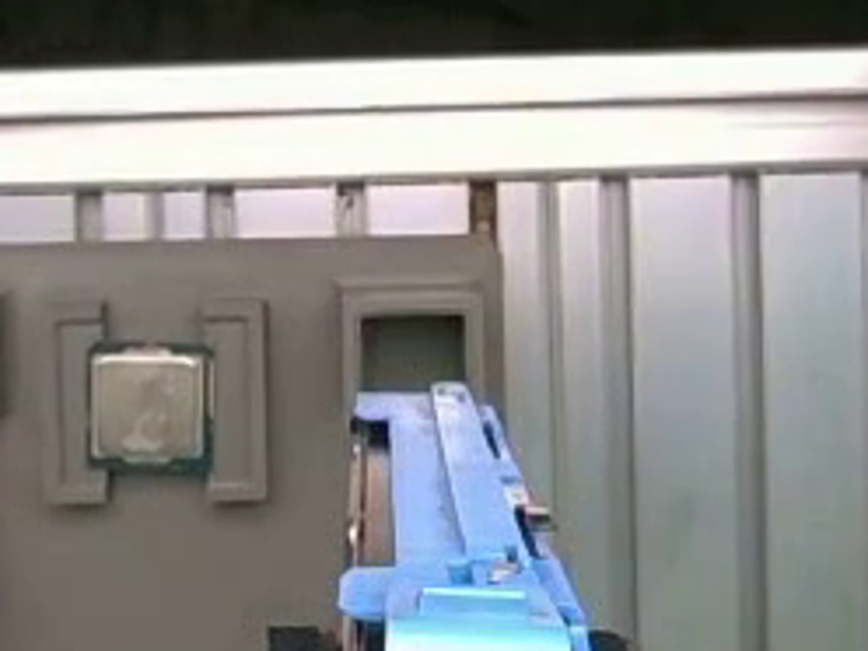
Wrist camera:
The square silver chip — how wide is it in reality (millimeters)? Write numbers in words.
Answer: Thirty-four millimetres
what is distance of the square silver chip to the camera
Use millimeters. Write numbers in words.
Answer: Three hundred ninety-nine millimetres
